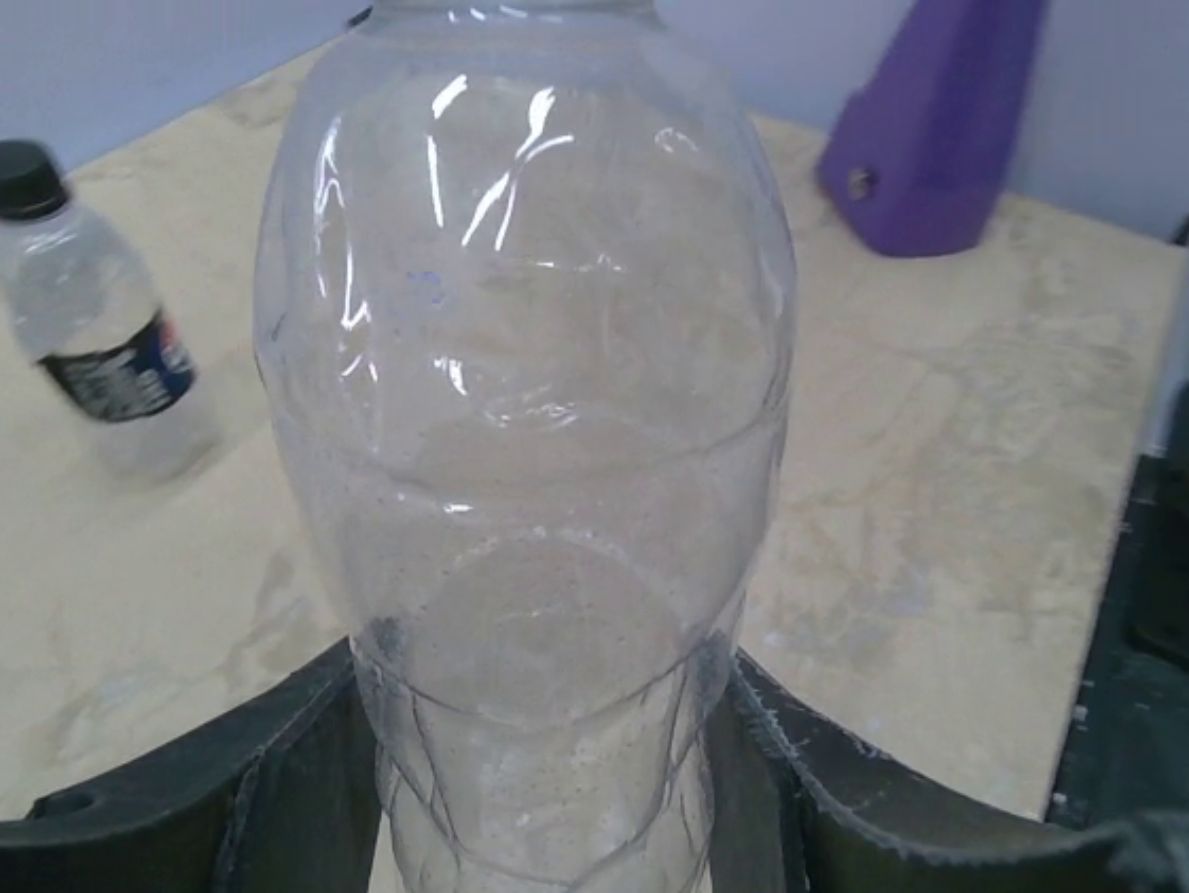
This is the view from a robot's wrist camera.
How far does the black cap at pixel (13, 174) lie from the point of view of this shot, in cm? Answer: 29.7 cm, roughly.
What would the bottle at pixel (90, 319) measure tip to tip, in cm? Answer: Looks like 15.9 cm.
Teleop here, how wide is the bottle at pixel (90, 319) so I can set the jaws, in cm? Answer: Close to 5.8 cm.
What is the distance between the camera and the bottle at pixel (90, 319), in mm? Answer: It's about 335 mm away.
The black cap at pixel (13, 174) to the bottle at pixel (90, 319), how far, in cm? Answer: Best guess: 5.8 cm.
